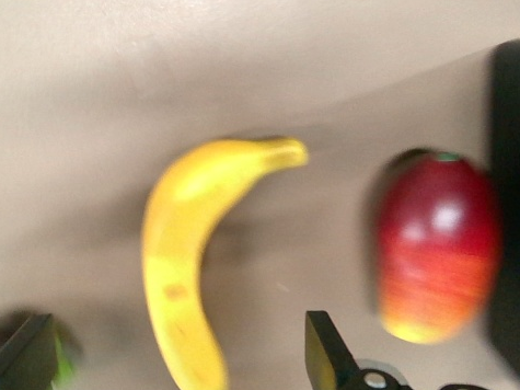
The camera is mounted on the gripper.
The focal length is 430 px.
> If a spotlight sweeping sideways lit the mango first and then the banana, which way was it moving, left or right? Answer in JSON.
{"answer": "left"}
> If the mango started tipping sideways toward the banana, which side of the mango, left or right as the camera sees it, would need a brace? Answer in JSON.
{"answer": "left"}
